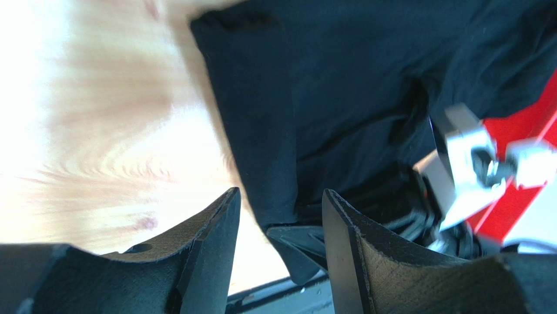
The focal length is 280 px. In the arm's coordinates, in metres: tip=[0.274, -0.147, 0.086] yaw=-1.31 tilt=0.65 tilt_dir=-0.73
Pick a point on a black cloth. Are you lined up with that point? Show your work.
Black cloth: at (335, 71)
Going straight down, the gripper lands at: (227, 141)
Offset right in the picture ≈ 0.098 m
Offset up in the picture ≈ 0.037 m
Picture right, in the arm's axes = (cos(yaw), sin(yaw)) = (cos(-1.31), sin(-1.31)) = (0.258, -0.966)
Picture up, in the arm's axes = (-sin(yaw), cos(yaw)) = (0.966, 0.258)
Move = offset right · picture right + offset up · picture up = 0.098 · (0.258, -0.966) + 0.037 · (0.966, 0.258) = (0.061, -0.085) m
Target = tip + move = (0.274, -0.147) + (0.061, -0.085) = (0.335, -0.232) m
Length of the move = √(0.061² + (-0.085)²) = 0.105 m
Lined up (within 0.02 m)? 0.105 ≥ 0.02, so no
